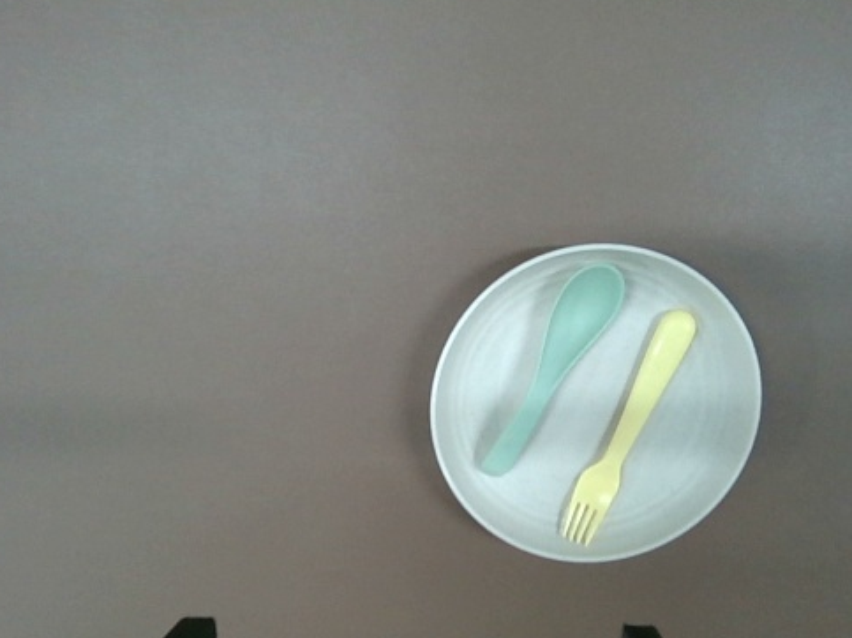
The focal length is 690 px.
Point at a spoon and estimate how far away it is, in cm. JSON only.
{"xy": [551, 372], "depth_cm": 41.4}
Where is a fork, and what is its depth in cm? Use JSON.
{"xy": [625, 436], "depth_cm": 42.9}
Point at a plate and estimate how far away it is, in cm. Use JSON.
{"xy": [708, 453], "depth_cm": 43.3}
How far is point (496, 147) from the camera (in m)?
0.39
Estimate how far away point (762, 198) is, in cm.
40.0
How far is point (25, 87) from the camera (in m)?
0.38
